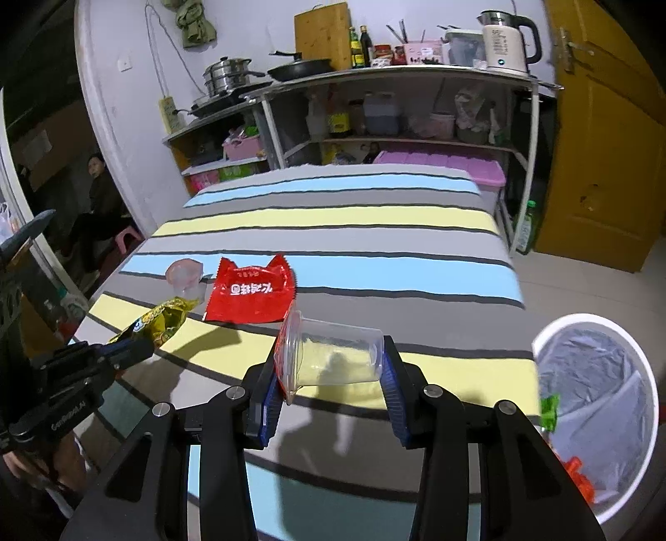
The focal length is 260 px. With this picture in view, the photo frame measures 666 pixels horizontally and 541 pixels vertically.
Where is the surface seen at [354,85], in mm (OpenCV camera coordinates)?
(113, -919, 963)

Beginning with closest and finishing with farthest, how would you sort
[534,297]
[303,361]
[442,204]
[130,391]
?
[303,361] → [130,391] → [442,204] → [534,297]

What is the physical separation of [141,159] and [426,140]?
1.467 metres

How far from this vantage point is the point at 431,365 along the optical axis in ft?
0.533

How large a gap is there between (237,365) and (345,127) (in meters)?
1.212

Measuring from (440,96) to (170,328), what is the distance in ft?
4.400

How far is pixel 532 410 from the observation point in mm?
116

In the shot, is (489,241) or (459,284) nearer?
(459,284)

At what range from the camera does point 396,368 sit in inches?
3.60

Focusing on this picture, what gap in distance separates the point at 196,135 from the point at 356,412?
5.259 ft

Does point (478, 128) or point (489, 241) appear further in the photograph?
point (478, 128)

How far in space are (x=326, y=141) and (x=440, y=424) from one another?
1362mm

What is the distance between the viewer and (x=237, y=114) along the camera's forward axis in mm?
1034

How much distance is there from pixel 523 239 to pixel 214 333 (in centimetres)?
112.8

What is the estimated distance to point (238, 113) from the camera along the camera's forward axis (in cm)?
102.1

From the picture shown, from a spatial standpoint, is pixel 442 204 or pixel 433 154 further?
pixel 433 154

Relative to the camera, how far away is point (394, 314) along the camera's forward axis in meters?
0.201

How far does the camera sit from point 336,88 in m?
0.961

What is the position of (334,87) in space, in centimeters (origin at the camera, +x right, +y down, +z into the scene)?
(1.3, -89.5, 95.4)

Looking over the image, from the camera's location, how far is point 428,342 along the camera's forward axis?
17.5 cm

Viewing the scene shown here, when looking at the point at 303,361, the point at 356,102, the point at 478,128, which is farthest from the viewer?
the point at 356,102

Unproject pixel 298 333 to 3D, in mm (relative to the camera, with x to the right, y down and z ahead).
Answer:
(-13, 22, 102)

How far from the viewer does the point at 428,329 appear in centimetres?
18.4
